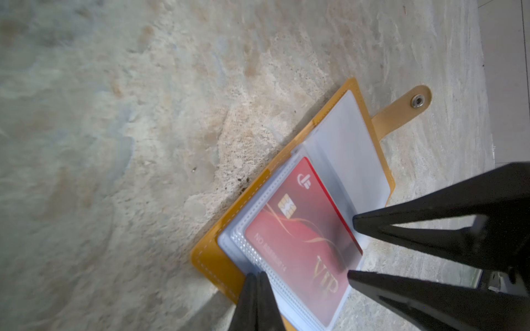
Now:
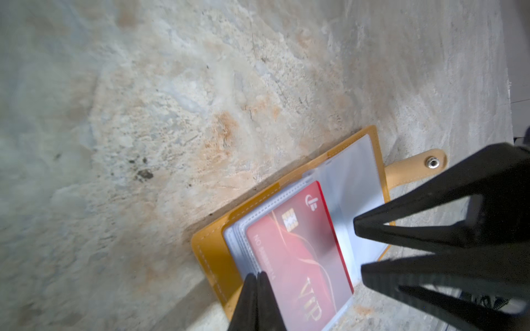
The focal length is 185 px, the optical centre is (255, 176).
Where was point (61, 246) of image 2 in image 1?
[184, 244]
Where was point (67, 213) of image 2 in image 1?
[192, 216]
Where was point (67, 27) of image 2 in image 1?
[216, 72]
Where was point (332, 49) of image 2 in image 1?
[374, 106]
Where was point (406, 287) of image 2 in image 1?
moved
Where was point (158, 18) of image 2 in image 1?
[269, 72]
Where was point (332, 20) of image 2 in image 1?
[375, 84]
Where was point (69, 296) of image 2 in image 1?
[181, 291]
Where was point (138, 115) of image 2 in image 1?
[248, 142]
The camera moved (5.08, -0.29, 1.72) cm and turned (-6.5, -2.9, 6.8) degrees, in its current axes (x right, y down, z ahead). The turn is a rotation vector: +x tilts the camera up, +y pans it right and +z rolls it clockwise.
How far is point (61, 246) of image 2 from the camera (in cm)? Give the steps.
In image 1: (184, 244)
Lens distortion: small
Without the rotation = (184, 244) rotated by (6.5, 2.9, -6.8) degrees = (204, 227)
Parallax in x = 204 - 61 = 143 px
Pixels from centre = 204 - 255 = -51 px
Depth = (focal length * move right - pixels from centre * move ahead) / parallax = (185 * 5.08 - (-51) * 1.72) / 143 = (939.8 - (-87.72)) / 143 = 1027.52 / 143 = 7.2 cm
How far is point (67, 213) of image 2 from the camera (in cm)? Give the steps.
In image 1: (192, 216)
Lens distortion: small
Without the rotation = (192, 216) rotated by (6.5, 2.9, -6.8) degrees = (207, 200)
Parallax in x = 207 - 67 = 140 px
Pixels from centre = 207 - 255 = -48 px
Depth = (focal length * move right - pixels from centre * move ahead) / parallax = (185 * 5.08 - (-48) * 1.72) / 140 = (939.8 - (-82.56)) / 140 = 1022.36 / 140 = 7.3 cm
